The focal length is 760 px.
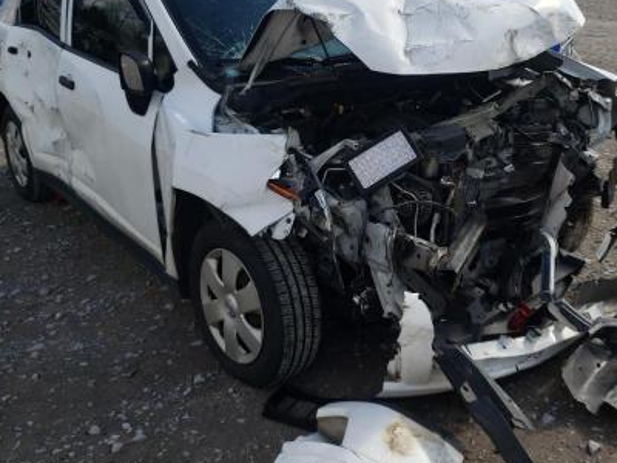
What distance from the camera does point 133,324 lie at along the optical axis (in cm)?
396

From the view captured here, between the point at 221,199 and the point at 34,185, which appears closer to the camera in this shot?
the point at 221,199

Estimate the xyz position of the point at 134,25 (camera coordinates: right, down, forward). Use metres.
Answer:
(-0.82, -0.98, 3.62)

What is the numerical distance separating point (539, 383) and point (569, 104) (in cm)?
128

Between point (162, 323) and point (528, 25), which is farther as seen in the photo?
point (162, 323)

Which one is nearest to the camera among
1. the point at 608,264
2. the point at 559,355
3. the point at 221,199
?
the point at 221,199

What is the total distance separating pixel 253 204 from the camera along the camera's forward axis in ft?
9.40

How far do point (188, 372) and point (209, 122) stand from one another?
117cm

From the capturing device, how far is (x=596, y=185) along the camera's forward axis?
11.6 feet

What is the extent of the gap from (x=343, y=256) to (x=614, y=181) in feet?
4.81

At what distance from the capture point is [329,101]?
10.7 ft

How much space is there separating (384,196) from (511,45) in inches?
33.3

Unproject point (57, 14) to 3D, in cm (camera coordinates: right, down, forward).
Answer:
(-141, -123, 434)

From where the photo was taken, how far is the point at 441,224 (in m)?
3.08

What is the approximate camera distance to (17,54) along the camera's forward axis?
4.78 meters

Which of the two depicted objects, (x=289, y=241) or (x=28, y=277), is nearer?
(x=289, y=241)

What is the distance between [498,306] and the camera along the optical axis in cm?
317

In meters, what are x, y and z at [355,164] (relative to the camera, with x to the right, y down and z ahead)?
(0.18, -0.25, 2.85)

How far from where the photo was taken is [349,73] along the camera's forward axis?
10.9 ft

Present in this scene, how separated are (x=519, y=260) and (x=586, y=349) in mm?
477

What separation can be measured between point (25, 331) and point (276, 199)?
1.85m

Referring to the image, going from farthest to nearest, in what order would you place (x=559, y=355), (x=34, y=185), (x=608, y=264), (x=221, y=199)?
(x=34, y=185) > (x=608, y=264) > (x=559, y=355) > (x=221, y=199)

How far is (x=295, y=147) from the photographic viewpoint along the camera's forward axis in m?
2.94
